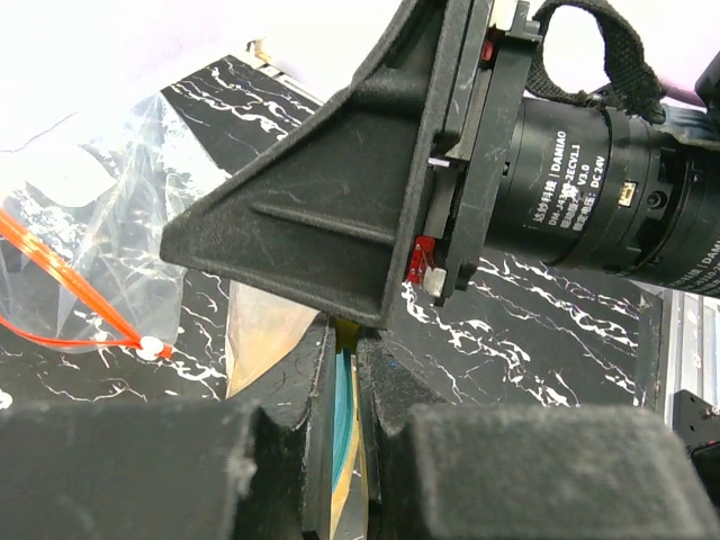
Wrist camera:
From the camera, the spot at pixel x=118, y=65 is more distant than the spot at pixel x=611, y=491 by 0.49 m.
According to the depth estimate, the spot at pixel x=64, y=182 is 0.30 m from the camera.
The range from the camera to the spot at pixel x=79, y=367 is 0.36 m.
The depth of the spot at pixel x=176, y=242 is 0.14 m.
